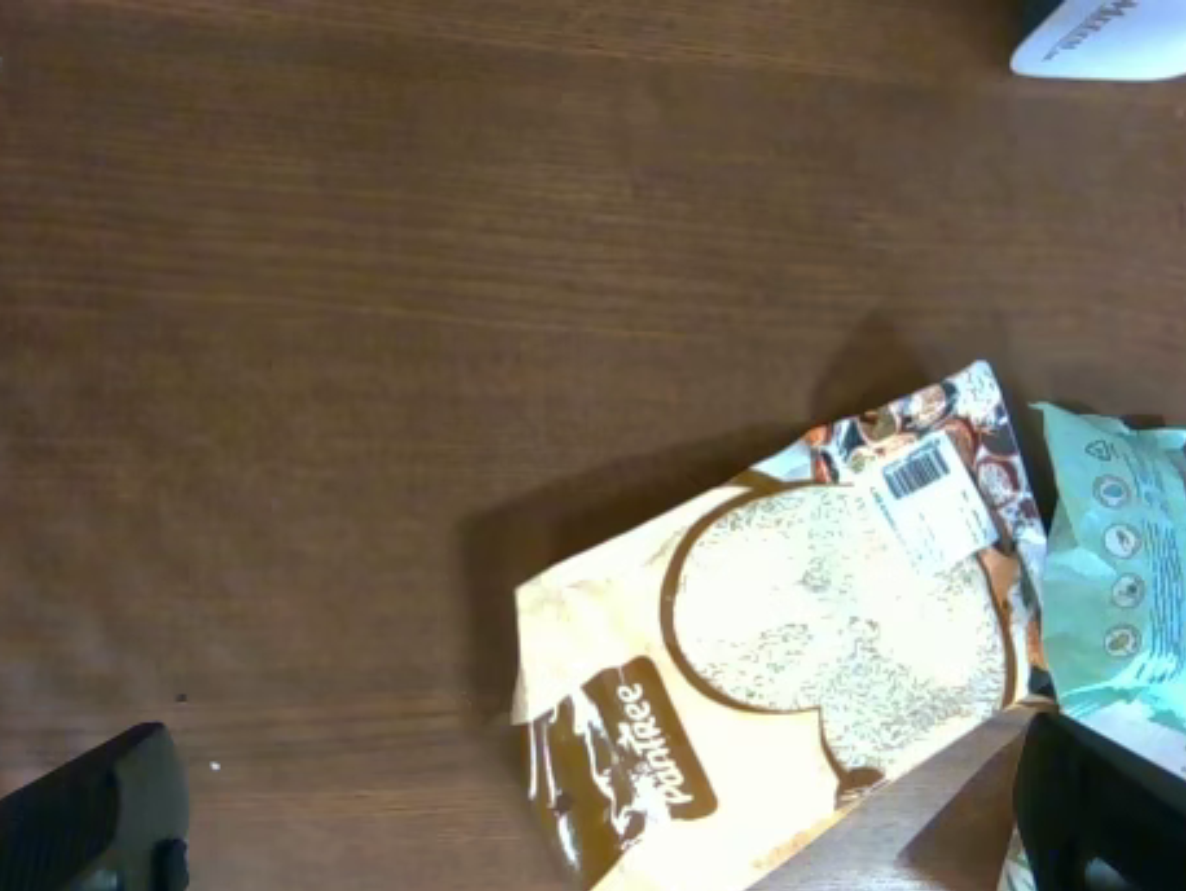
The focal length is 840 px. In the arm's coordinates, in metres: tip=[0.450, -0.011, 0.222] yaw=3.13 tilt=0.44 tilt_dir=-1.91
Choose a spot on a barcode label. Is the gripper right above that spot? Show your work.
Barcode label: pixel (910, 475)
Where the gripper would land: (511, 532)
Offset right in the picture: about 0.157 m
Offset up in the picture: about 0.024 m
Picture right, in the arm's axes = (cos(yaw), sin(yaw)) = (cos(3.13), sin(3.13)) = (-1.000, 0.012)
Picture up, in the arm's axes = (-sin(yaw), cos(yaw)) = (-0.012, -1.000)
Move = offset right * picture right + offset up * picture up = 0.157 * (-1.000, 0.012) + 0.024 * (-0.012, -1.000) = (-0.157, -0.022) m
Target = tip + move = (0.450, -0.011) + (-0.157, -0.022) = (0.293, -0.033) m
Distance to move = sqrt((-0.157)^2 + (-0.022)^2) = 0.159 m
Lined up (within 0.02 m)? 0.159 >= 0.02, so no
